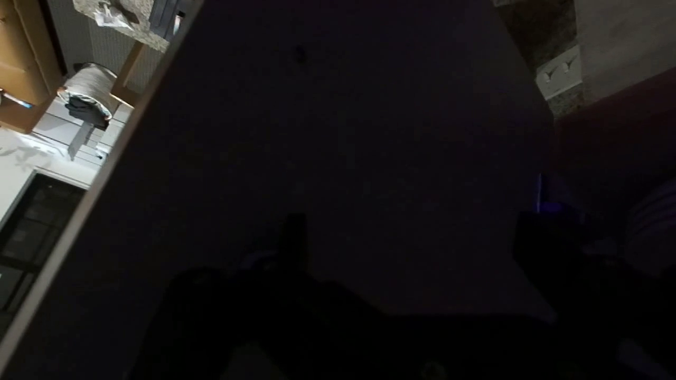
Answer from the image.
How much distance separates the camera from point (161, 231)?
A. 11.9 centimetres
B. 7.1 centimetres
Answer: A. 11.9 centimetres
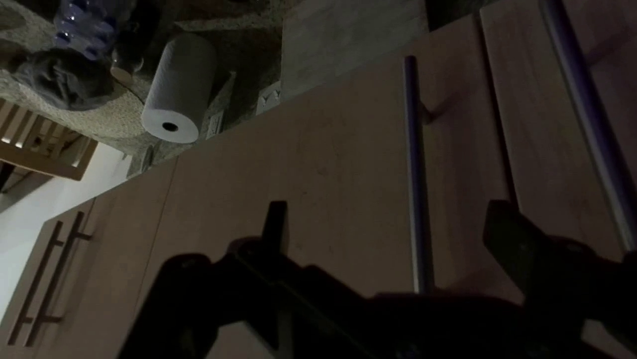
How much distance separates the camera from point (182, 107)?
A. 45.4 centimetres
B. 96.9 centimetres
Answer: B. 96.9 centimetres
